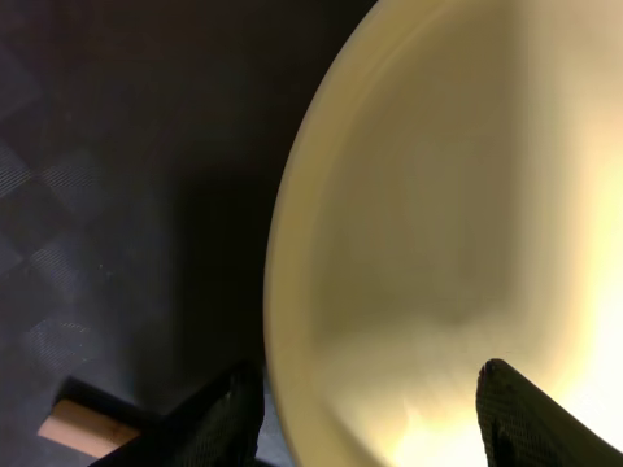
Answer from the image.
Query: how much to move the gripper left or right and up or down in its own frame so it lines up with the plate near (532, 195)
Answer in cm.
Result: right by 4.4 cm, then up by 3.3 cm
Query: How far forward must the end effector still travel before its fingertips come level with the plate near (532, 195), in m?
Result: 0.033 m
